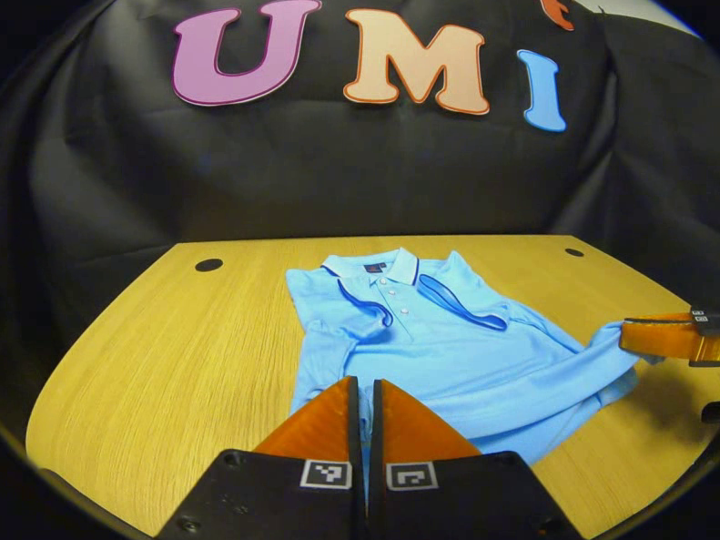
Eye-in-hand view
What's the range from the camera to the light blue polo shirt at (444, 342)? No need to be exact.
Roughly 30 centimeters
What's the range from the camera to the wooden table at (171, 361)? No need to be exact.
Roughly 26 centimeters
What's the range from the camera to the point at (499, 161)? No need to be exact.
Roughly 57 centimeters
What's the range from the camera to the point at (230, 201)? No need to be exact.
Roughly 54 centimeters
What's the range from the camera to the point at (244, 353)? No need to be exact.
Roughly 29 centimeters
